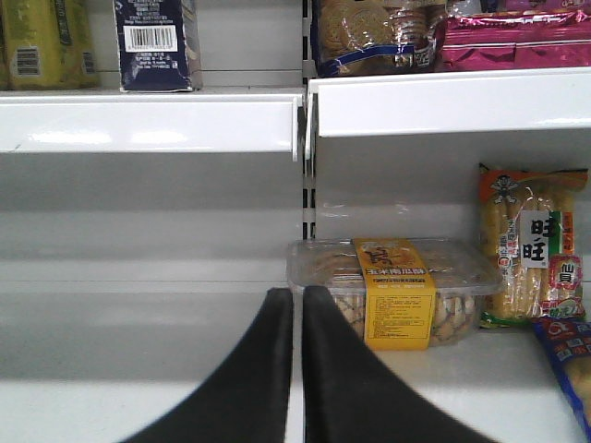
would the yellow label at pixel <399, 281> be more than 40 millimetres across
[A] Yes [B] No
A
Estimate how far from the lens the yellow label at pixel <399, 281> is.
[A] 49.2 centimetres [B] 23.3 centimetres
A
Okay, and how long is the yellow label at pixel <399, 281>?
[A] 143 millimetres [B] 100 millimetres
A
